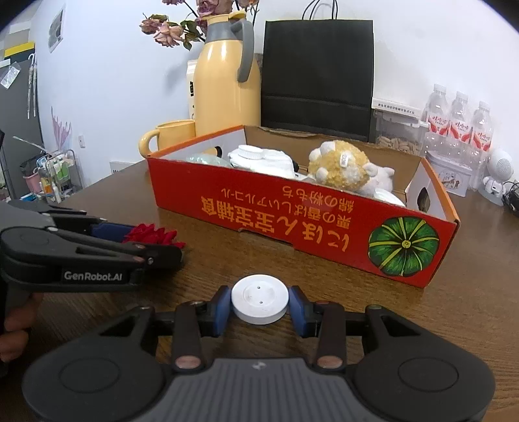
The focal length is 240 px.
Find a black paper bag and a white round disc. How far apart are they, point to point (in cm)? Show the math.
Black paper bag: pixel (318, 75), depth: about 42.5 cm
White round disc: pixel (259, 299), depth: about 14.6 cm
Offset in the image plane: about 40.0 cm
Depth offset = 42.5 - 14.6 = 27.9 cm
Total distance = sqrt(offset in the image plane^2 + depth offset^2) = sqrt(40.0^2 + 27.9^2) = 48.8 cm
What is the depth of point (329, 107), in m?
0.45
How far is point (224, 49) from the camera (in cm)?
35.3
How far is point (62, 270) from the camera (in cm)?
8.5
